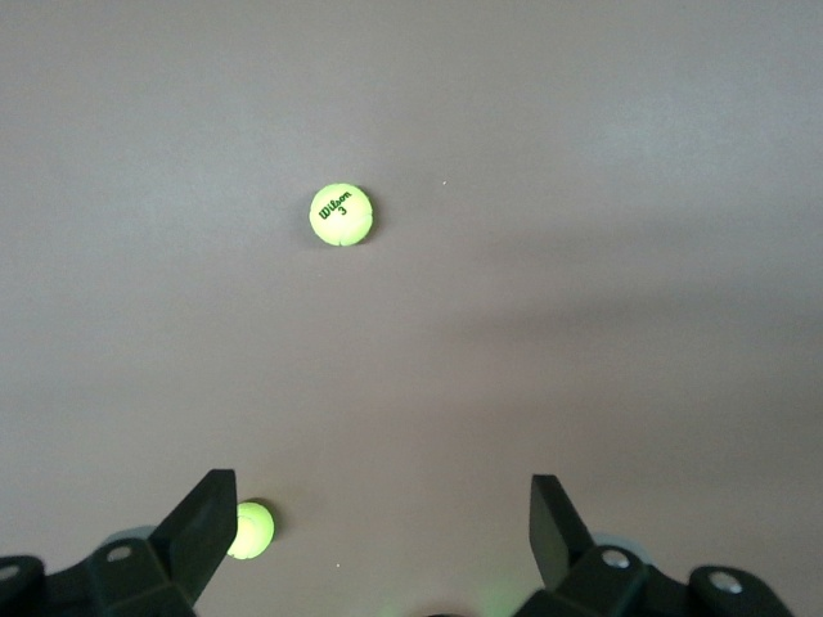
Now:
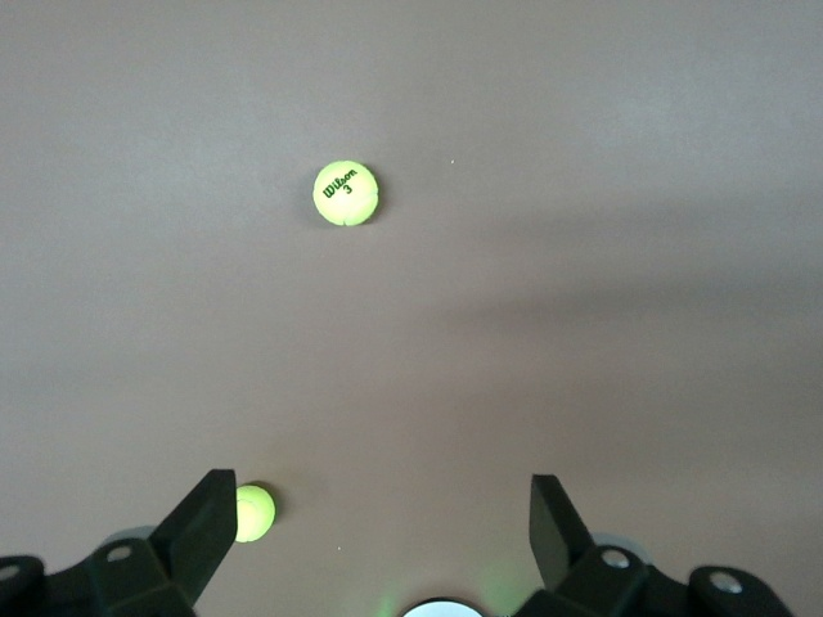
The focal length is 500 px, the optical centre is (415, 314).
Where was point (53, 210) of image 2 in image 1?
[59, 234]
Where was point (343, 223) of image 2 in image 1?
[339, 243]
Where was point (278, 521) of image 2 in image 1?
[277, 538]
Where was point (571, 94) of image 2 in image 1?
[558, 117]
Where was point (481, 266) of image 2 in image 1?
[474, 284]
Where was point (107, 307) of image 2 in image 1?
[110, 328]
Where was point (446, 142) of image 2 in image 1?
[438, 164]
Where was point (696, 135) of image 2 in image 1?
[680, 154]
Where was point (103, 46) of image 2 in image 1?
[109, 78]
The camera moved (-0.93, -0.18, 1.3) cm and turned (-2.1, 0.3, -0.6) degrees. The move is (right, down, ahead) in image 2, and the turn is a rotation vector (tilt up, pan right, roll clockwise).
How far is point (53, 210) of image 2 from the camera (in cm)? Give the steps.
Same point in image 1: (59, 234)
Lens distortion: small
Without the rotation = (59, 234) rotated by (2.1, -0.3, 0.6) degrees = (54, 211)
Disparity in x = 54 - 53 = 1 px, too small to triangulate
Depth by eye ≈ 56.8 cm
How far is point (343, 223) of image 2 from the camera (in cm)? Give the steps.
Same point in image 1: (339, 243)
Lens distortion: small
Without the rotation = (339, 243) rotated by (2.1, -0.3, 0.6) degrees = (337, 223)
Disparity in x = 337 - 343 = -6 px, too small to triangulate
Depth by eye ≈ 53.4 cm
